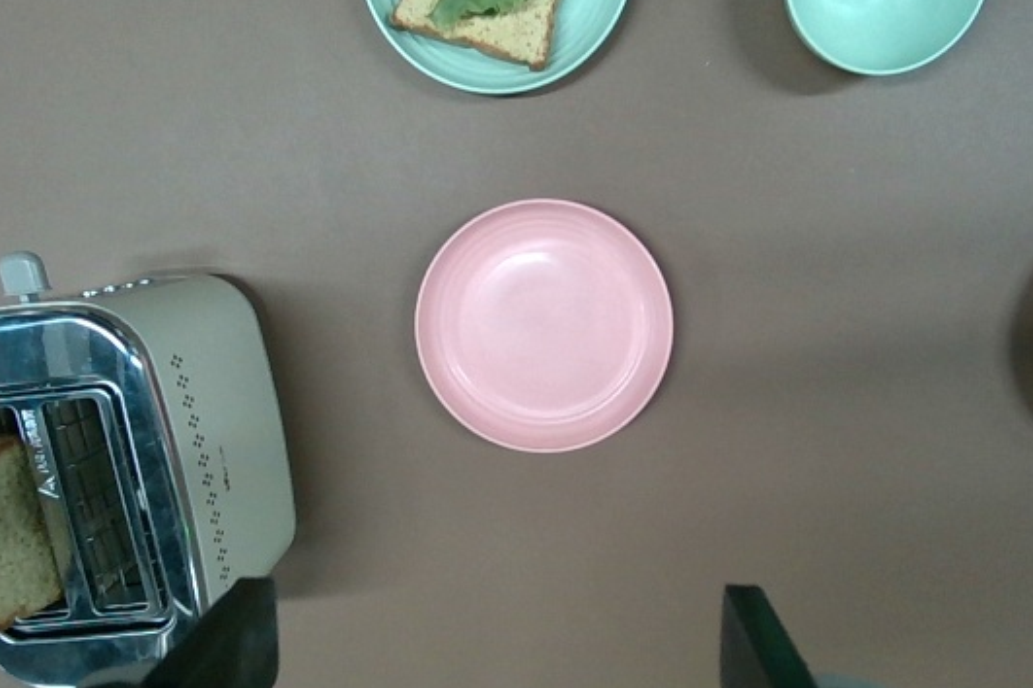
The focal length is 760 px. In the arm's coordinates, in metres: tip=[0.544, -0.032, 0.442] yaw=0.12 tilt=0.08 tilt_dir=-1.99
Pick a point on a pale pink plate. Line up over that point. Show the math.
Pale pink plate: at (543, 327)
Going straight down, the gripper lands at: (559, 332)
Offset right in the image ~ -0.012 m
Offset up in the image ~ 0.004 m
Image right, in the arm's axes = (cos(yaw), sin(yaw)) = (cos(0.12), sin(0.12)) = (0.993, 0.120)
Image up, in the arm's axes = (-sin(yaw), cos(yaw)) = (-0.120, 0.993)
Move = offset right * image right + offset up * image up = -0.012 * (0.993, 0.120) + 0.004 * (-0.120, 0.993) = (-0.012, 0.003) m
Target = tip + move = (0.544, -0.032) + (-0.012, 0.003) = (0.532, -0.029) m
Length of the move = sqrt((-0.012)**2 + 0.003**2) = 0.012 m
Lined up before moving (within 0.02 m)? 0.012 < 0.02, so yes
